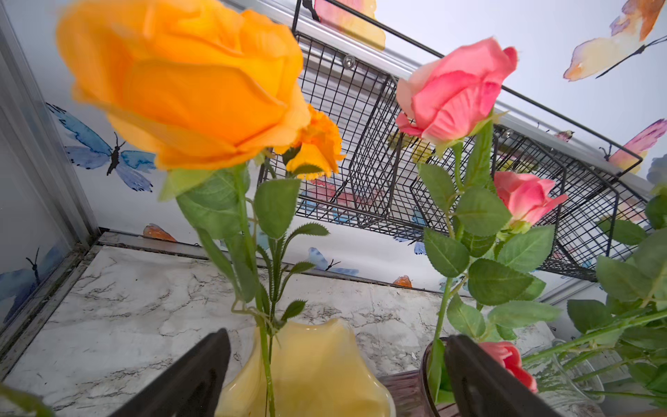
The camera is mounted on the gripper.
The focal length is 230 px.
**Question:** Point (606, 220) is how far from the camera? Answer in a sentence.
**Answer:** The range from the camera to point (606, 220) is 0.430 m.

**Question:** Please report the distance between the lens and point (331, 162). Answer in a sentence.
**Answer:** Point (331, 162) appears at a camera distance of 0.153 m.

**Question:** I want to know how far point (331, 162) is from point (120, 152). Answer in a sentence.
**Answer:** The actual distance between point (331, 162) and point (120, 152) is close to 0.352 m.

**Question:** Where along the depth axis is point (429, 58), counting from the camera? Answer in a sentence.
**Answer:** Looking through the camera, point (429, 58) is about 0.288 m away.

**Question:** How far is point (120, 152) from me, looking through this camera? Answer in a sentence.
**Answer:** The z-distance from the camera to point (120, 152) is 0.329 m.

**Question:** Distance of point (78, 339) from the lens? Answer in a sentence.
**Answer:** The depth of point (78, 339) is 0.314 m.

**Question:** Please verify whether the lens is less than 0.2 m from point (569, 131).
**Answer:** no

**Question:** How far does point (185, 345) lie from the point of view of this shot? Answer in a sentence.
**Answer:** Point (185, 345) is at a depth of 0.352 m.

